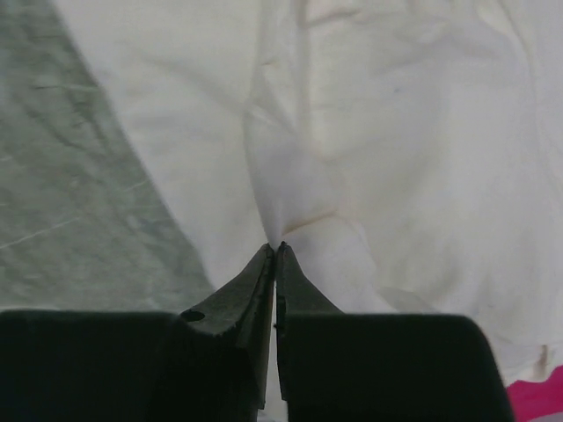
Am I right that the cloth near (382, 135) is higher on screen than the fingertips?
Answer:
Yes
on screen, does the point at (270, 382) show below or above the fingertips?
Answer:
Below
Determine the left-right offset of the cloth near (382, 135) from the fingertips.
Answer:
0.056 metres to the right
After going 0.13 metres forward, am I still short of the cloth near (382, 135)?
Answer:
No
